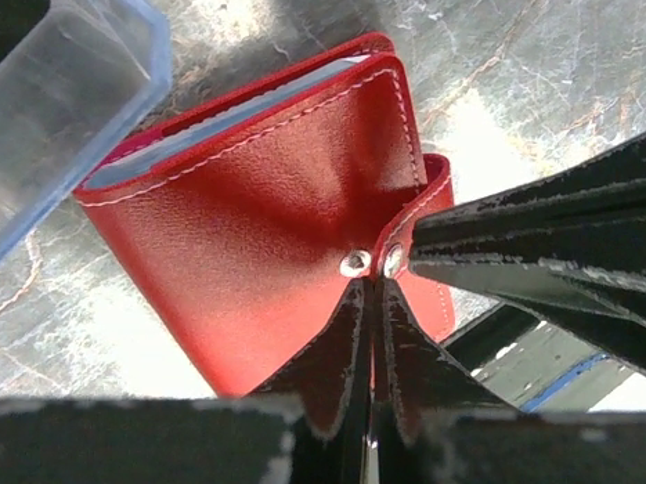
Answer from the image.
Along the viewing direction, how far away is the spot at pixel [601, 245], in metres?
0.099 metres
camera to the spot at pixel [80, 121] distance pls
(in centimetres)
12.5 centimetres
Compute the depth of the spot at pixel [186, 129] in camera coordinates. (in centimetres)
12.8 centimetres
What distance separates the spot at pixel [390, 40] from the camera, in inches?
5.5 inches
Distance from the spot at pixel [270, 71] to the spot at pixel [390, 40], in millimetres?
29 millimetres
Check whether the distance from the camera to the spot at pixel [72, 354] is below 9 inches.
Yes
